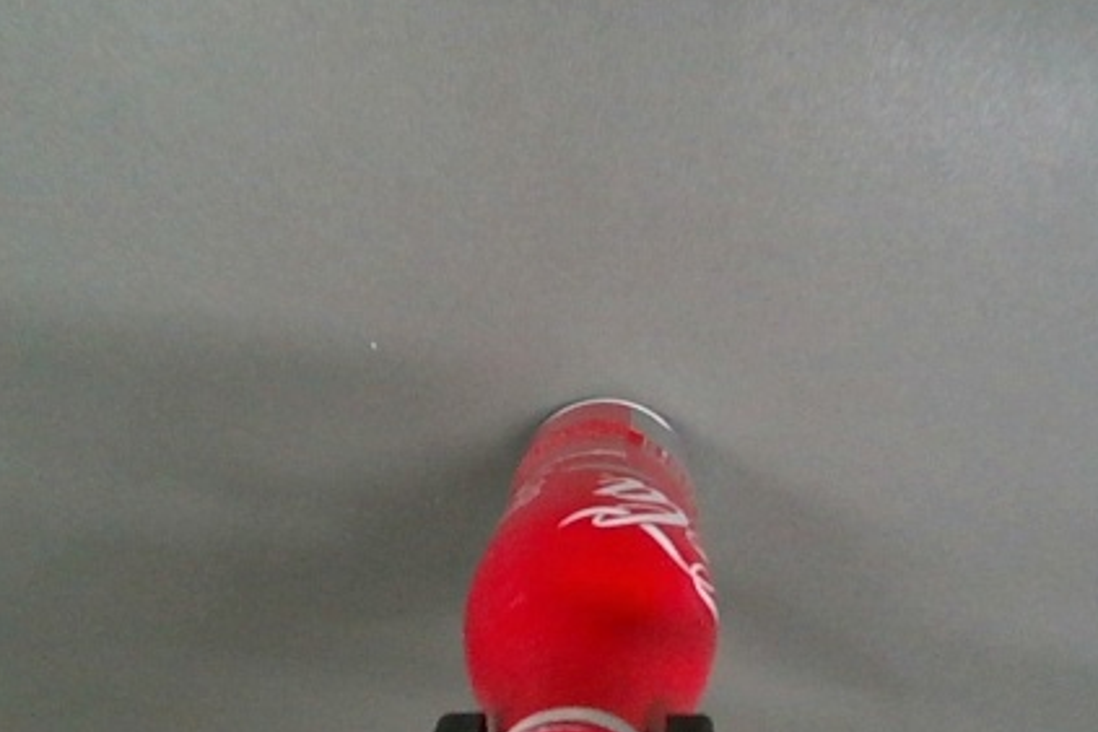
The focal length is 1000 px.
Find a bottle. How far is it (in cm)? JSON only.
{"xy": [593, 600], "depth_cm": 16.5}
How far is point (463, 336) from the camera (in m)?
0.303
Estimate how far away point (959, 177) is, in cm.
29.7
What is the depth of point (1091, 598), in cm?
32.8
